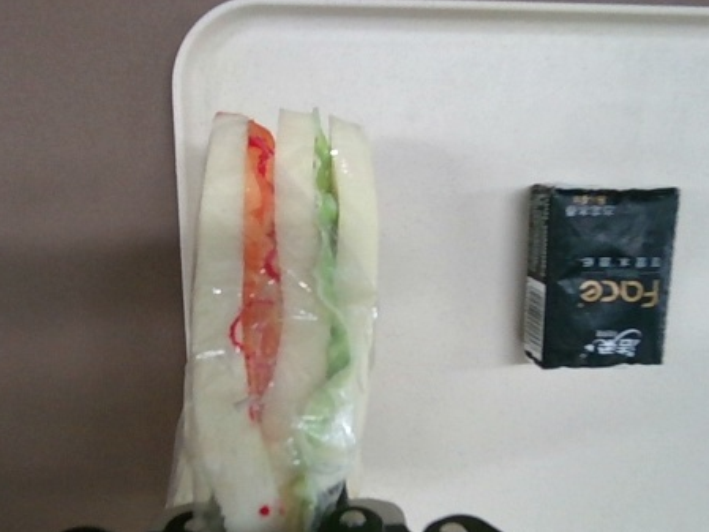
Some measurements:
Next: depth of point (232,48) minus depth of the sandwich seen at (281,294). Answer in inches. 3.4 inches
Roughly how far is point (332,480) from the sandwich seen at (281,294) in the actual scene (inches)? 1.9 inches
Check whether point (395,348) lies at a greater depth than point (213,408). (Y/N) Y
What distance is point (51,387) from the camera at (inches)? 10.3 inches
